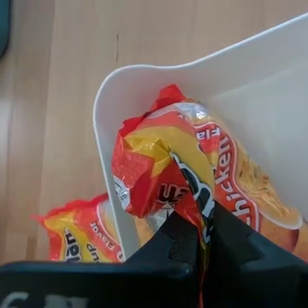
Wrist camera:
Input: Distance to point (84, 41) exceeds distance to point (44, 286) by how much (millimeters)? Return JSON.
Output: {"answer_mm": 209}
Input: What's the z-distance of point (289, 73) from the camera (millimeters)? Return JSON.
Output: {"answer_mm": 171}
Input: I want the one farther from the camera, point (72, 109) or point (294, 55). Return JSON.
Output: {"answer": "point (72, 109)"}
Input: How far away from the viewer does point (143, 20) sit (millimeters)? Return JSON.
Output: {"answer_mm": 220}
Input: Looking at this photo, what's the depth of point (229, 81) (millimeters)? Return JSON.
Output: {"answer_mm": 182}
